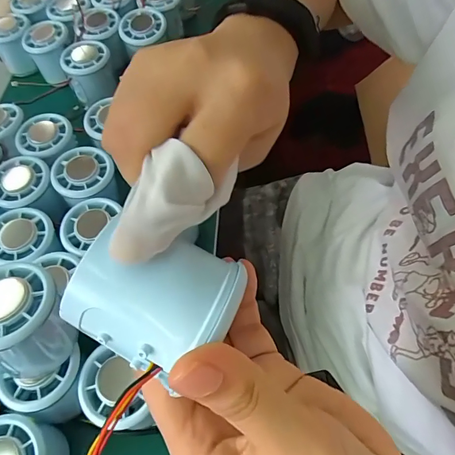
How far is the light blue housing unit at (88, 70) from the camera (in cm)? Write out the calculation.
Edge pixels: (77, 42), (104, 98)
Actual size ≈ 7.7 cm
Size in the image = √((104 − 77)² + (98 − 42)²) = 62 px
Focal length ≈ 370 px
Depth = focal length × actual size ÷ size in the image = 370 × 7.7 ÷ 62 = 46.0 cm
